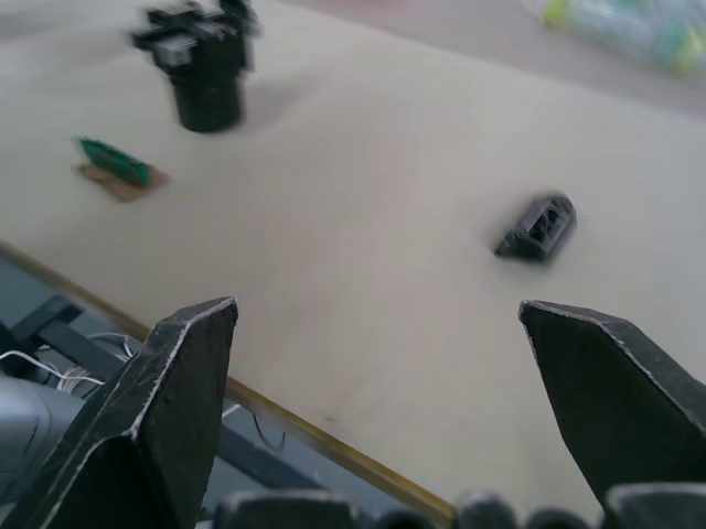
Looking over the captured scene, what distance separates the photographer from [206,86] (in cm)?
27.1

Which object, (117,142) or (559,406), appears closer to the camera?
(559,406)

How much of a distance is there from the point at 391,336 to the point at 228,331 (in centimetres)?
10.8

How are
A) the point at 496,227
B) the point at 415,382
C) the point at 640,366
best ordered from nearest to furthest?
1. the point at 640,366
2. the point at 415,382
3. the point at 496,227

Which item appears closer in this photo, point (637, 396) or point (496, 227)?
point (637, 396)

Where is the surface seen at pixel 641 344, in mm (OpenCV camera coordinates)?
(45, 13, 70)

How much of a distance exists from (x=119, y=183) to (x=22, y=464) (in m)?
0.297

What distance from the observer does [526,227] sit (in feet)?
0.757

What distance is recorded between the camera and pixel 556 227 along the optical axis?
0.772ft

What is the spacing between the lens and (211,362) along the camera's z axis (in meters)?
0.085

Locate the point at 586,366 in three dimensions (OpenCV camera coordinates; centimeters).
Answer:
(4.0, 1.8, 7.9)

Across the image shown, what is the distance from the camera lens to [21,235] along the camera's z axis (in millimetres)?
219

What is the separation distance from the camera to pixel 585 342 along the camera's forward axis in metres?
0.079

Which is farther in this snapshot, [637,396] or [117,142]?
[117,142]

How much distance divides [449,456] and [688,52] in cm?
46.9

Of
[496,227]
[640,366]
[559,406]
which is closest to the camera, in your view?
[640,366]

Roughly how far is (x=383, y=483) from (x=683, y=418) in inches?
5.11

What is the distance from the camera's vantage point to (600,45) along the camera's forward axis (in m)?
0.435

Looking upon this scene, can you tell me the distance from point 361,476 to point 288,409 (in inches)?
1.67

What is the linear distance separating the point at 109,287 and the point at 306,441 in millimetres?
118

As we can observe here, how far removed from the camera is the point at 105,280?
20.6 centimetres

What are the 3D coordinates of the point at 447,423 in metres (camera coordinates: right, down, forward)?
(0.033, 0.063, 0.173)

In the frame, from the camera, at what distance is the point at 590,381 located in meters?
0.078
